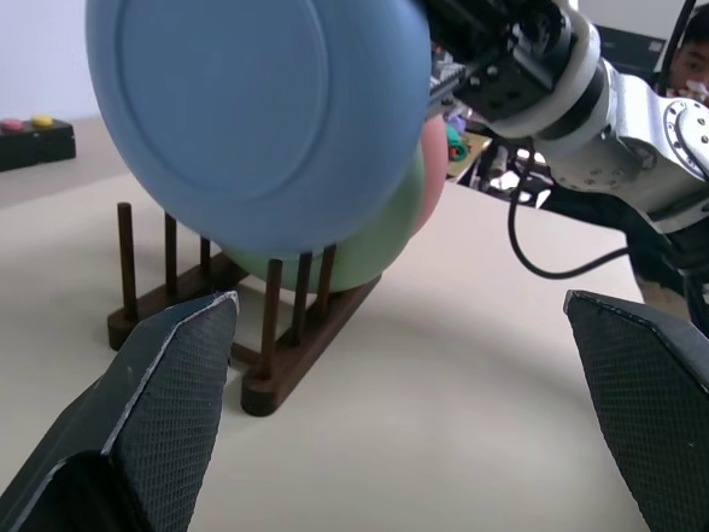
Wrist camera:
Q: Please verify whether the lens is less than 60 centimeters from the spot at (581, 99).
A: Yes.
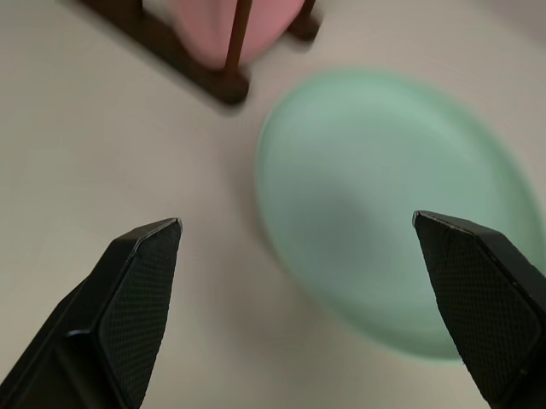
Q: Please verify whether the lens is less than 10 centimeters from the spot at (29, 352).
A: Yes.
